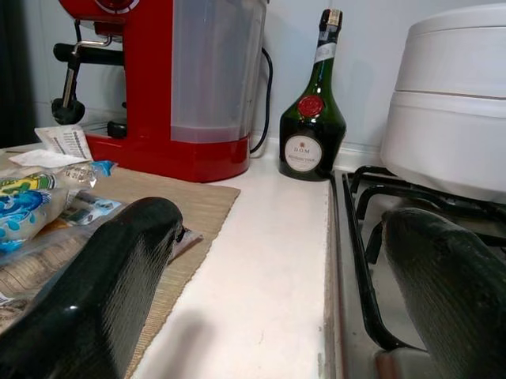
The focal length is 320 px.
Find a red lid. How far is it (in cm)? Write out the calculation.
Position in the image: (310, 106)
Edge pixels: (298, 109), (323, 101)
Apparent size = sqrt((323 - 298)^2 + (109 - 101)^2) = 26 px
Physical size: about 3.6 cm
Depth = focal length * physical size / apparent size = 320 * 3.6 / 26 = 44.3 cm
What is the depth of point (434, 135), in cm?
31.2
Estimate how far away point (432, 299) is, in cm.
7.5
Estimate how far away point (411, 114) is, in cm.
33.4
